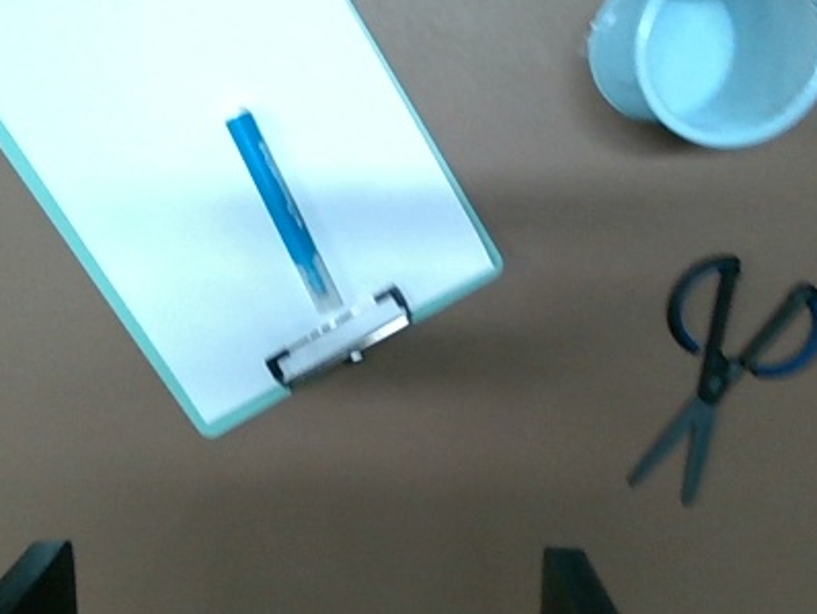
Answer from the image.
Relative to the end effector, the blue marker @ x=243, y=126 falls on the left.
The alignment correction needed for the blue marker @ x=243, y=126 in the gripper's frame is 5.7 cm to the left and 11.2 cm up.
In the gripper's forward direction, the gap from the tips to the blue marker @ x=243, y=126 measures 30.3 cm.
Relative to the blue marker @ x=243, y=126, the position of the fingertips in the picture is lower.
